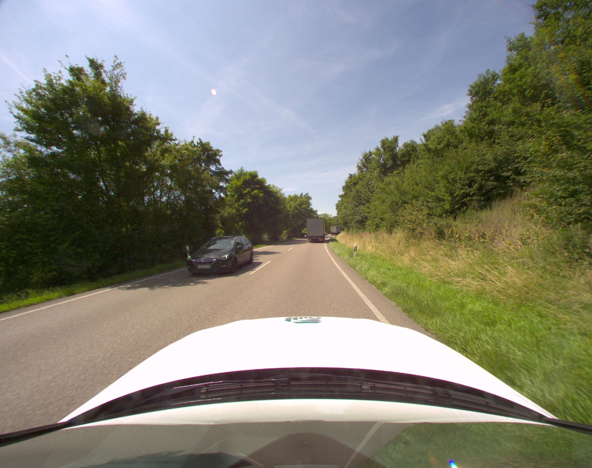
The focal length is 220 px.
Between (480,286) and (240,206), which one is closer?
(480,286)

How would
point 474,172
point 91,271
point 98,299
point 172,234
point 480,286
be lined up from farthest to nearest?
point 172,234 → point 474,172 → point 91,271 → point 98,299 → point 480,286

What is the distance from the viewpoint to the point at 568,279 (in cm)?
366

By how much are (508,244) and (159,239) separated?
16.7 meters

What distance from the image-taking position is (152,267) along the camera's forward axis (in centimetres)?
1150

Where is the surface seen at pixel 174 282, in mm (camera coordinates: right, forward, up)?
(-4082, 7215, -1611)

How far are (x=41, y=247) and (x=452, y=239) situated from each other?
1565cm

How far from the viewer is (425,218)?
39.6 feet

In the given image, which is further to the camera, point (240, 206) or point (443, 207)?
point (240, 206)

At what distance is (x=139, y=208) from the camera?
1146 cm

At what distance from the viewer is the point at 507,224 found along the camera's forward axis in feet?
26.3

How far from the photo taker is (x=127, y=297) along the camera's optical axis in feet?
18.3

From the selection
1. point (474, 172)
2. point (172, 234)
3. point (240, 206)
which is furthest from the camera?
point (240, 206)

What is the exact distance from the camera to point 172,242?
14505 mm

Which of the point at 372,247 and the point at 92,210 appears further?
the point at 372,247

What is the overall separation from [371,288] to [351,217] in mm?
33978

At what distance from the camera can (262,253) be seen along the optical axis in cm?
1750

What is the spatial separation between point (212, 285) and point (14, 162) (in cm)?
915

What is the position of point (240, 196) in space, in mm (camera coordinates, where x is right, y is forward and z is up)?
(-8885, 33135, 5329)

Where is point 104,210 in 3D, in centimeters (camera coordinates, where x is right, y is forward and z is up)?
(-865, 978, 97)

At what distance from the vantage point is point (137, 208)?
11.4m

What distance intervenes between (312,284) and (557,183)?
6366 mm

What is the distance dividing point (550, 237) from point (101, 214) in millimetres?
15329
